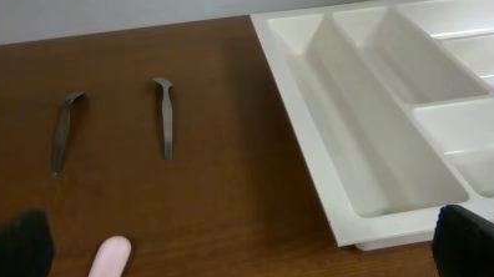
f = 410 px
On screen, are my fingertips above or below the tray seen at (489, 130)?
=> Below.
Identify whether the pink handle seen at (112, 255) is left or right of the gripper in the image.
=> Left.
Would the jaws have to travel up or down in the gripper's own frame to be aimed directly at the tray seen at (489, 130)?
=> Down.
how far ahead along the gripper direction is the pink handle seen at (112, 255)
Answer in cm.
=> 12.5 cm.
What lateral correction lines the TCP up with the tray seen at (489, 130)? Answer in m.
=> Right 0.206 m.
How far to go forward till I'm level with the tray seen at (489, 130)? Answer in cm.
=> 21.9 cm.
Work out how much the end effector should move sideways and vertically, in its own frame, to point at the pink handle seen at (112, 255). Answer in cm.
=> Left 9.0 cm, down 15.2 cm.
